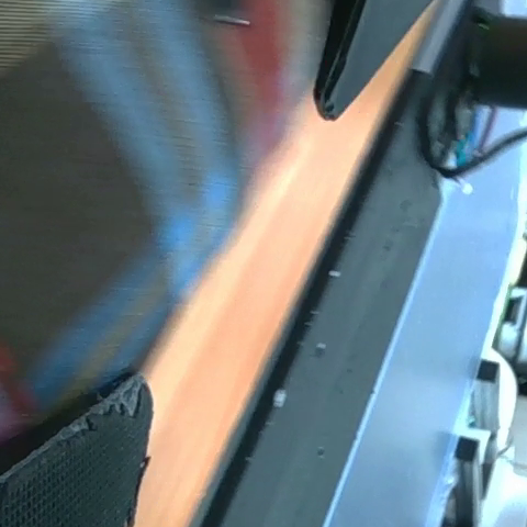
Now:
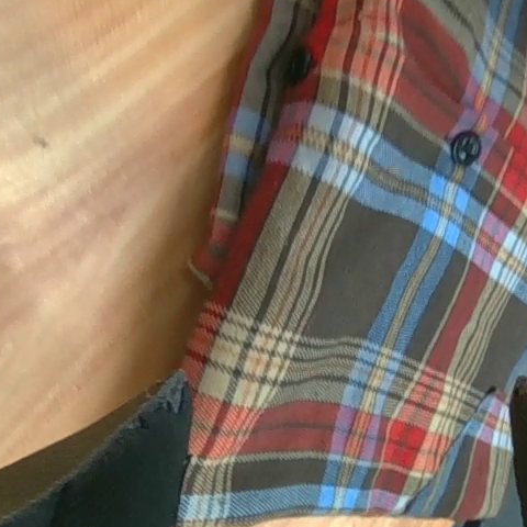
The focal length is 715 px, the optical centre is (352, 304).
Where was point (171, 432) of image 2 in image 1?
on the gripper
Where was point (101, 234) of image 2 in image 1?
out of view
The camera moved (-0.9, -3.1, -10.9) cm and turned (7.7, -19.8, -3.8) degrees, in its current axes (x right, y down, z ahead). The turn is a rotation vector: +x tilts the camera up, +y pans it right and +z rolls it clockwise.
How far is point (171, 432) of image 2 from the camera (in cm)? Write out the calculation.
Same point in image 1: it moves with the camera, so can't triangulate
Estimated depth ≈ 13.1 cm
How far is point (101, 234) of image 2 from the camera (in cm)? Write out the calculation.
Same point in image 1: out of view, so can't triangulate
Estimated depth ≈ 19.6 cm
